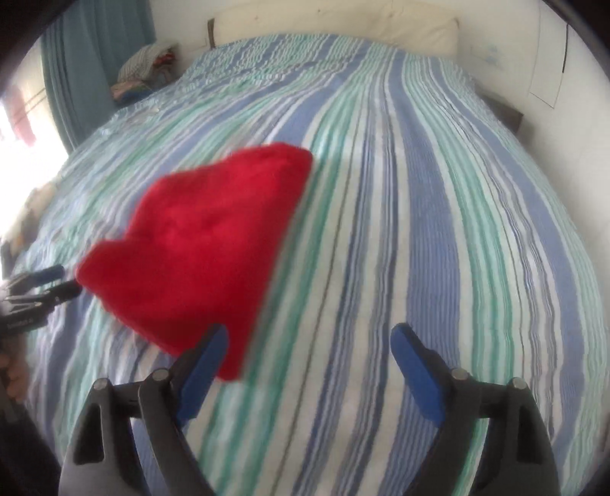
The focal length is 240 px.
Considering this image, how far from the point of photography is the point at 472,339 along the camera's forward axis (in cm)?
16.7

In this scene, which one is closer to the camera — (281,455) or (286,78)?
(281,455)

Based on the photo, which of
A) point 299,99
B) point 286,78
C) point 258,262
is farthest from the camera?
point 286,78

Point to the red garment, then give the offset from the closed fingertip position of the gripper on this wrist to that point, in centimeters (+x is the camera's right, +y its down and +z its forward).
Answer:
[206,244], offset (-9.1, -5.2, 6.4)

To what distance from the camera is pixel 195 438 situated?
0.131 m

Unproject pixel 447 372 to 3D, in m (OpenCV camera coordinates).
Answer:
(0.052, 0.041, 0.069)

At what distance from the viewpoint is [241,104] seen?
0.500 metres

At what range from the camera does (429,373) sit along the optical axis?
72 mm

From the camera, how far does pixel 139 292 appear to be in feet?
0.539

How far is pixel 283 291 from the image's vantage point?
0.201 metres

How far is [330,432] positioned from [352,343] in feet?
0.237

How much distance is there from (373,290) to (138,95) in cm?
223.2

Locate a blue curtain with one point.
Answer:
(99, 61)

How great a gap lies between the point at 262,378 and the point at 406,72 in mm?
1147

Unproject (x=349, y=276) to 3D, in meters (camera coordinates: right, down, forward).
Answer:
(0.037, 0.013, 0.206)

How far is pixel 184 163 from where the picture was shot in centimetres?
33.3

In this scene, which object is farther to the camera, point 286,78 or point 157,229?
point 286,78

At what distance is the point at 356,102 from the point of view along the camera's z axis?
0.443 meters

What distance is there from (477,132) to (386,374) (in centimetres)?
53.6
